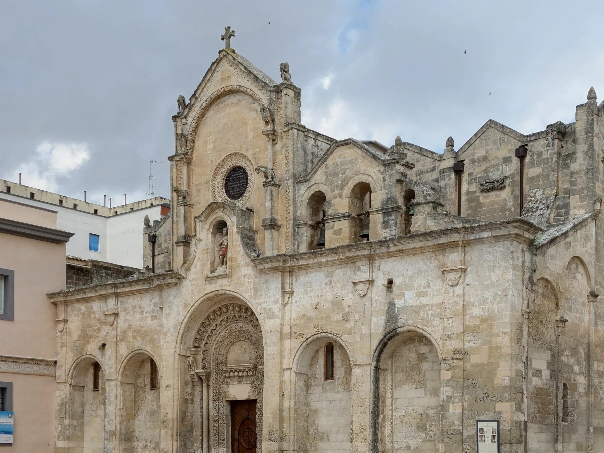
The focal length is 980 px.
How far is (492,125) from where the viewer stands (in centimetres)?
2669

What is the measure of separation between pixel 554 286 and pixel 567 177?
3.51m

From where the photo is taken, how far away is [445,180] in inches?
1082

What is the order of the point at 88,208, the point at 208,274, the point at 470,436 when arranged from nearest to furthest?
the point at 470,436 → the point at 208,274 → the point at 88,208

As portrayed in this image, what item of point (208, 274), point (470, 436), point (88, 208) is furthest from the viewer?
point (88, 208)

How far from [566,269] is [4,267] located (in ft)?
58.8

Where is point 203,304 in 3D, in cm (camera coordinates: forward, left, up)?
(2898, 290, -231)

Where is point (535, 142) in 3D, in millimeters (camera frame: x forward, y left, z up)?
(25796, -6243, 2258)

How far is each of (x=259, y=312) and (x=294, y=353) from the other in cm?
180

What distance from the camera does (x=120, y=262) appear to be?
51.5m

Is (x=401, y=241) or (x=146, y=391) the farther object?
(x=146, y=391)

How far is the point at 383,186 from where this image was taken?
26.4 metres

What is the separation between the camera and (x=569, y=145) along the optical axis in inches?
995

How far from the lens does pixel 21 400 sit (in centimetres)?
3169

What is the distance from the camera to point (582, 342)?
24187mm

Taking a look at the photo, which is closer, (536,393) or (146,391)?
(536,393)

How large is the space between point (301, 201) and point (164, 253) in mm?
6543

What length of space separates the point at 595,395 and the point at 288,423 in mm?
7977

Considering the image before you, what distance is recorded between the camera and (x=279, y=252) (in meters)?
29.0

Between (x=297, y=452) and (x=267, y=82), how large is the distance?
37.3ft

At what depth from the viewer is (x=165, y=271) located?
3033cm

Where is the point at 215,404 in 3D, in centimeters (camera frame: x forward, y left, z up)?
(2937, 257, -534)

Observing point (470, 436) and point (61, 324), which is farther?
point (61, 324)
